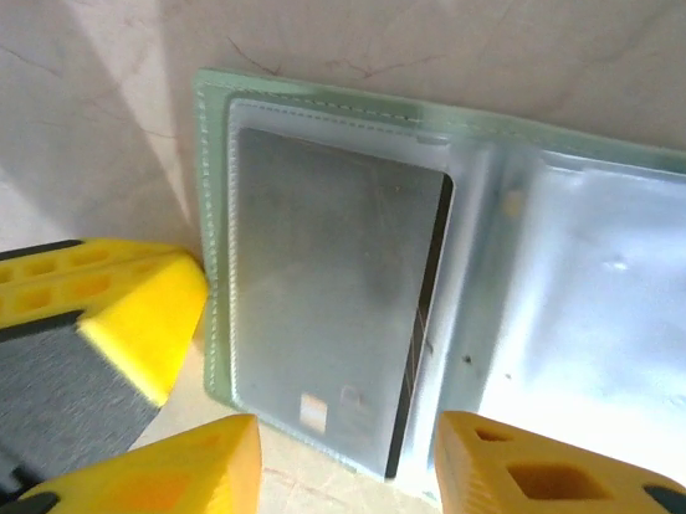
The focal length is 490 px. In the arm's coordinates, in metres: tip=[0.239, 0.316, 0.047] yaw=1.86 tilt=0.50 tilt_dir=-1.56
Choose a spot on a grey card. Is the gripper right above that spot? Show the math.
Grey card: pixel (327, 292)
Where the gripper would land: (401, 369)
Gap right in the image ~ -0.020 m
Gap up in the image ~ 0.016 m
Image right, in the arm's axes = (cos(yaw), sin(yaw)) = (cos(1.86), sin(1.86)) = (-0.285, 0.958)
Image up, in the arm's axes = (-sin(yaw), cos(yaw)) = (-0.958, -0.285)
Move = gap right * image right + gap up * image up = -0.020 * (-0.285, 0.958) + 0.016 * (-0.958, -0.285) = (-0.010, -0.024) m
Target = tip + move = (0.239, 0.316) + (-0.010, -0.024) = (0.229, 0.292) m
Length of the move = sqrt((-0.010)**2 + (-0.024)**2) = 0.026 m
Lined up (within 0.02 m)? 0.026 >= 0.02, so no
